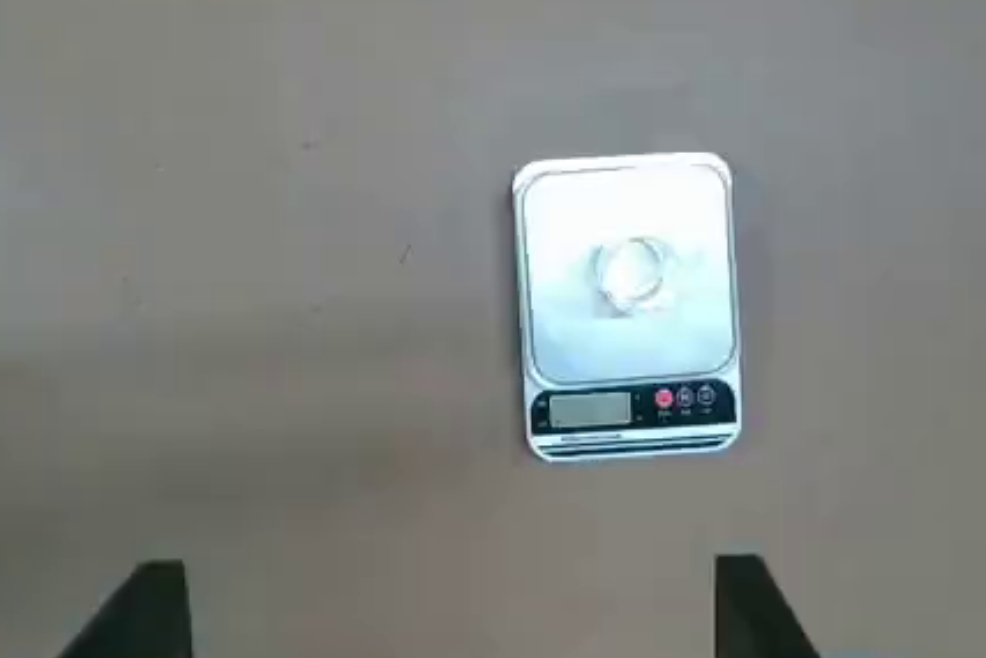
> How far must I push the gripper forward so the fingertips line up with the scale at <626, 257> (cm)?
Looks like 43.7 centimeters.
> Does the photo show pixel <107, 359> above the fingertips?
Yes.
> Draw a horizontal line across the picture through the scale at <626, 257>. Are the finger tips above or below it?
In the picture, the finger tips are below the scale at <626, 257>.
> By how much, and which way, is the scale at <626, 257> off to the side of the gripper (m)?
I'd say 0.085 meters right.
